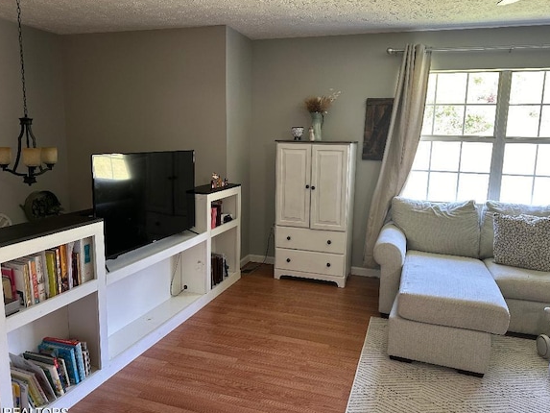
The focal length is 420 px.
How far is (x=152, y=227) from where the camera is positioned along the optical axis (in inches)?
117

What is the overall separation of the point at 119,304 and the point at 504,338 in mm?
2728

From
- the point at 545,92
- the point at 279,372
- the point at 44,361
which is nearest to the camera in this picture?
the point at 44,361

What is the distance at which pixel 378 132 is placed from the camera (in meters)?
4.09

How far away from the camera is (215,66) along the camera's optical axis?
3858 mm

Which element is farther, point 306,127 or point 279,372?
point 306,127

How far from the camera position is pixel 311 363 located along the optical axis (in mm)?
2672

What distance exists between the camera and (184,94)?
4001 millimetres

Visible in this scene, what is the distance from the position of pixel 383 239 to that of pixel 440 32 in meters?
1.99

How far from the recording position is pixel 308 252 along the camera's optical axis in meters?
4.09

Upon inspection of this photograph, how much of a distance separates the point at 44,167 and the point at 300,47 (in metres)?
2.84

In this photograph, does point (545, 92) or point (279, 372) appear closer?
point (279, 372)

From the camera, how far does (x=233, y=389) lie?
240cm

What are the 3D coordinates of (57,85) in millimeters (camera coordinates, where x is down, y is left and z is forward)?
(-1233, 2228, 4316)

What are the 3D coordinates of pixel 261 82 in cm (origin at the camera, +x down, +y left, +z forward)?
(-130, 14, 440)

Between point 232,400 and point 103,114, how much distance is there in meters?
3.21

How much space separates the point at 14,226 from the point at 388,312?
264 cm

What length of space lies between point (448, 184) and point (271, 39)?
7.52 ft

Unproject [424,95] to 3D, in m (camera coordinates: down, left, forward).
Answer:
(-1.01, -1.36, 3.81)

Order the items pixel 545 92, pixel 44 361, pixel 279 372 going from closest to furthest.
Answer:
pixel 44 361
pixel 279 372
pixel 545 92

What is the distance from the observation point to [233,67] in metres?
3.99

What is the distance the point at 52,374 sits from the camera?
213 centimetres

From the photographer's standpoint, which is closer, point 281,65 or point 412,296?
point 412,296
